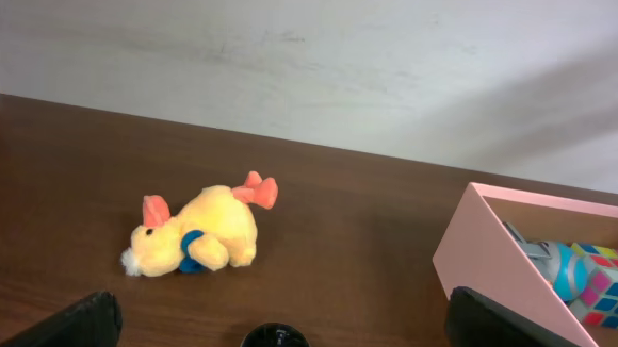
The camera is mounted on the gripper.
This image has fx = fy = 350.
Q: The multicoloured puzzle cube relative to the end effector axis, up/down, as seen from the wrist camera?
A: 171 mm down
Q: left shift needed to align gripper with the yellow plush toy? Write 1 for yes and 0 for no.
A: 1
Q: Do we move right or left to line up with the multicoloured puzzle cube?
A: right
